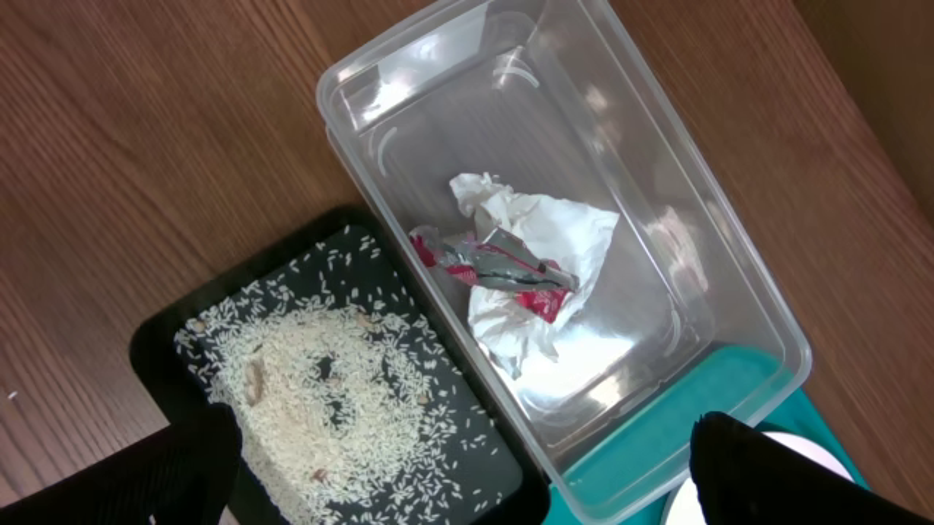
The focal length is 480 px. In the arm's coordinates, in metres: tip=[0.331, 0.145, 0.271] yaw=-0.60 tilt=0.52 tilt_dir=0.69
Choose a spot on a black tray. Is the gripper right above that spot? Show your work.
Black tray: pixel (381, 271)
Spot straight below the gripper: (409, 322)
Gap right in the picture ≈ -0.023 m
Gap up in the picture ≈ 0.039 m
Picture right, in the arm's axes = (cos(yaw), sin(yaw)) = (cos(-0.60), sin(-0.60)) = (0.825, -0.565)
Picture up, in the arm's axes = (-sin(yaw), cos(yaw)) = (0.565, 0.825)
Move = gap right × picture right + gap up × picture up = -0.023 × (0.825, -0.565) + 0.039 × (0.565, 0.825) = (0.003, 0.045) m
New position = tip + move = (0.331, 0.145) + (0.003, 0.045) = (0.334, 0.190) m
Length of the move = √(0.003² + 0.045²) = 0.045 m
Lined up (within 0.02 m)? 0.045 ≥ 0.02, so no
